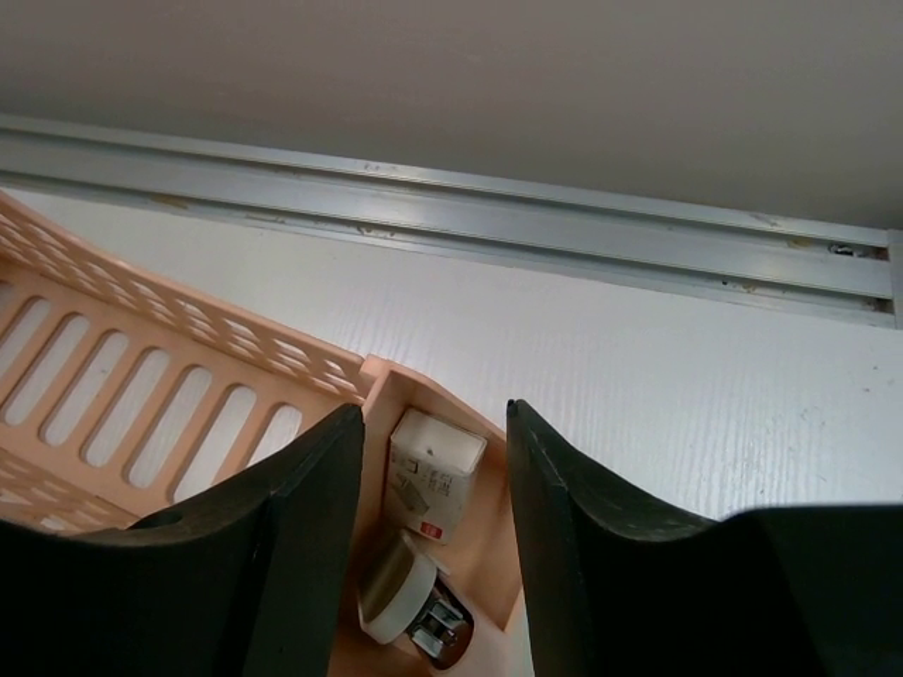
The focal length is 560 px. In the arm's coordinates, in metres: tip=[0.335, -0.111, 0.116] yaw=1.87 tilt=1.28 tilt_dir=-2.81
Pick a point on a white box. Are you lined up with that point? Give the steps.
White box: pixel (435, 473)
Going straight down, the gripper lands at: (449, 447)
Offset right in the picture ≈ -0.006 m
Offset up in the picture ≈ -0.008 m
Picture right, in the arm's axes = (cos(yaw), sin(yaw)) = (cos(1.87), sin(1.87)) = (-0.295, 0.956)
Picture up, in the arm's axes = (-sin(yaw), cos(yaw)) = (-0.956, -0.295)
Move = offset right × picture right + offset up × picture up = -0.006 × (-0.295, 0.956) + (-0.008) × (-0.956, -0.295) = (0.009, -0.003) m
Target = tip + move = (0.335, -0.111) + (0.009, -0.003) = (0.344, -0.114) m
Length of the move = √(0.009² + (-0.003)²) = 0.009 m
Lined up (within 0.02 m)? 0.009 < 0.02, so yes
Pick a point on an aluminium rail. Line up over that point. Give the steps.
Aluminium rail: pixel (452, 212)
Going straight down, the gripper lands at: (449, 447)
Offset right in the picture ≈ -0.005 m
Offset up in the picture ≈ 0.145 m
Picture right, in the arm's axes = (cos(yaw), sin(yaw)) = (cos(1.87), sin(1.87)) = (-0.295, 0.956)
Picture up, in the arm's axes = (-sin(yaw), cos(yaw)) = (-0.956, -0.295)
Move = offset right × picture right + offset up × picture up = -0.005 × (-0.295, 0.956) + 0.145 × (-0.956, -0.295) = (-0.137, -0.048) m
Target = tip + move = (0.335, -0.111) + (-0.137, -0.048) = (0.198, -0.159) m
Length of the move = √((-0.137)² + (-0.048)²) = 0.145 m
Lined up before moving (within 0.02 m)? 0.145 ≥ 0.02, so no
